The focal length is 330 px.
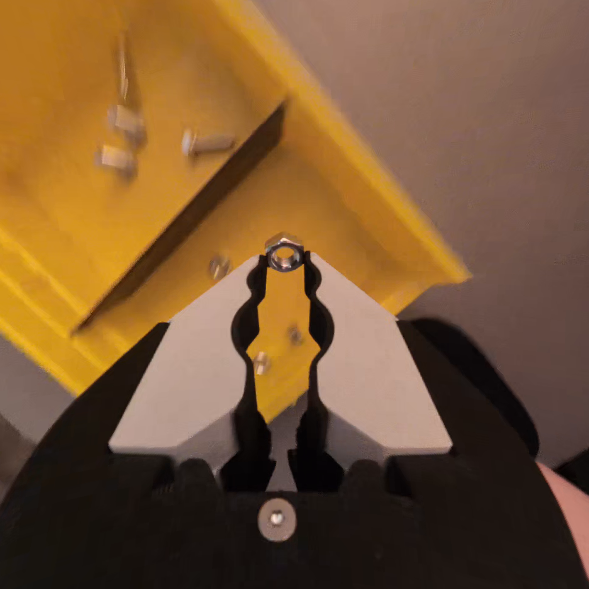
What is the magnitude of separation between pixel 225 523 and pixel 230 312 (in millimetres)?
57

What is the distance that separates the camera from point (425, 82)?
24.4cm

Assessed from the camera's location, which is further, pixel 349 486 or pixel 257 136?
pixel 257 136

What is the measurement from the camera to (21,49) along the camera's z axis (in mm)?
192

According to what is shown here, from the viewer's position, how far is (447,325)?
0.942 ft

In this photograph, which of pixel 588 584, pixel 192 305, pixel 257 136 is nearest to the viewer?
pixel 588 584

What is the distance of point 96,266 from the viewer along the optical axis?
11.04 inches

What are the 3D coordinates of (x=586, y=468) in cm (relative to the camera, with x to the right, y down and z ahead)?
(29.5, 17.5, 34.9)

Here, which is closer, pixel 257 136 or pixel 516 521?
pixel 516 521

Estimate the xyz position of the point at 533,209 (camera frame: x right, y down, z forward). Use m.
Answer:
(0.190, -0.069, 0.269)

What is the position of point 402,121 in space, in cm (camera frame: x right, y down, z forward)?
(8.1, -13.2, 25.2)

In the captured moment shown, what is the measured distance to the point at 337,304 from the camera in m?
0.102

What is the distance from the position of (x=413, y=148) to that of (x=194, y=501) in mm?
273

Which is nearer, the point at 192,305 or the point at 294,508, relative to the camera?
the point at 294,508

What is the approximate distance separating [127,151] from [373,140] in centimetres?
19.2

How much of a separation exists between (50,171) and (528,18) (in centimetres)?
37.2

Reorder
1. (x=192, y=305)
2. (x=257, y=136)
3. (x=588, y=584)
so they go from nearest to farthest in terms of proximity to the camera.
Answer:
(x=588, y=584)
(x=192, y=305)
(x=257, y=136)

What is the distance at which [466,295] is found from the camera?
0.289 meters

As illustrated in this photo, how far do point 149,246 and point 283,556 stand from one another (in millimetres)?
188

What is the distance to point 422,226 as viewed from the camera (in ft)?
0.570

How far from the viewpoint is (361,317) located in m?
0.097

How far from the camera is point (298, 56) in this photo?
240 mm

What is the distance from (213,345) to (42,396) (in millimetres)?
333
